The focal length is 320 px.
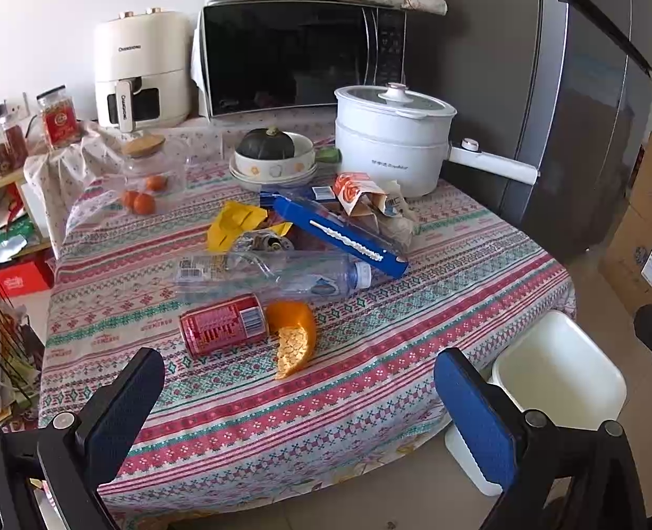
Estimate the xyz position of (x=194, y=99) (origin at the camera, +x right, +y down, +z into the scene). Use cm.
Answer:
(-31.6, -40.6, 66.8)

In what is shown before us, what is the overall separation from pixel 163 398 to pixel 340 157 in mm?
499

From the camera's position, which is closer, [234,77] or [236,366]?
[236,366]

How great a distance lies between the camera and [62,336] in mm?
303

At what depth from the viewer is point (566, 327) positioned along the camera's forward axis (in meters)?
0.44

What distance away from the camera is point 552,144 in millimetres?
532

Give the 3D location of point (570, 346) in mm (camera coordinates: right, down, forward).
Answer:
(432, 144, 435)

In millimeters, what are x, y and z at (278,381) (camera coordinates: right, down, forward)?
(-46, 116, 305)

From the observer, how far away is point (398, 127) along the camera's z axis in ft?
1.60

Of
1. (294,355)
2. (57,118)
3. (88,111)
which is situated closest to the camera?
(294,355)

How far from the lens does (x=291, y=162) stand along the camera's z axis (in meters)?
0.54

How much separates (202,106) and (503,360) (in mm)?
787

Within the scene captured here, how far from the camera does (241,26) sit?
1.550 ft

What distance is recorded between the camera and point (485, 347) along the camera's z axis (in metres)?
0.34

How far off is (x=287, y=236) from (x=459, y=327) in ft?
0.79

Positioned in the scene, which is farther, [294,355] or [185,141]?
[185,141]

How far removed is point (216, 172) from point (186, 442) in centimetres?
55.3

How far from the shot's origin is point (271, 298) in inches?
14.24

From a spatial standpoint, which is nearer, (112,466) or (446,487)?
(112,466)

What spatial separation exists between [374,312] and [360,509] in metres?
0.36

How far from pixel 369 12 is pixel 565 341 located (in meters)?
0.75

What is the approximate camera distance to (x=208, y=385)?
29.3cm

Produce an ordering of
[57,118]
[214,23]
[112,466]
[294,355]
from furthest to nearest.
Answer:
1. [57,118]
2. [214,23]
3. [294,355]
4. [112,466]
